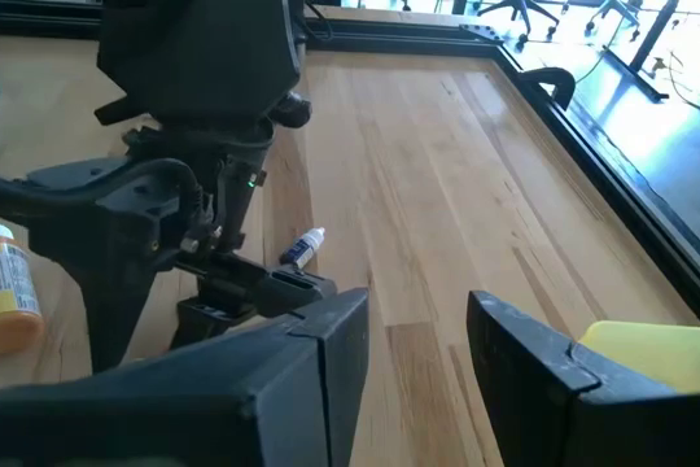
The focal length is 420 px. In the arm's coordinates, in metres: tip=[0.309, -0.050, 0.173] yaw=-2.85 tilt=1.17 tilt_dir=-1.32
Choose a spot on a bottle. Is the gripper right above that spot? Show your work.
Bottle: at (0, 305)
Spot straight below the gripper: below the image
Offset right in the image ~ -0.232 m
Offset up in the image ~ 0.087 m
Image right, in the arm's axes = (cos(yaw), sin(yaw)) = (cos(-2.85), sin(-2.85)) = (-0.958, -0.287)
Image up, in the arm's axes = (-sin(yaw), cos(yaw)) = (0.287, -0.958)
Move = offset right * image right + offset up * image up = -0.232 * (-0.958, -0.287) + 0.087 * (0.287, -0.958) = (0.247, -0.017) m
Goal = tip + move = (0.309, -0.050) + (0.247, -0.017) = (0.556, -0.067) m
Length of the move = sqrt(0.247**2 + (-0.017)**2) = 0.248 m
Lined up (within 0.02 m)? 0.248 >= 0.02, so no
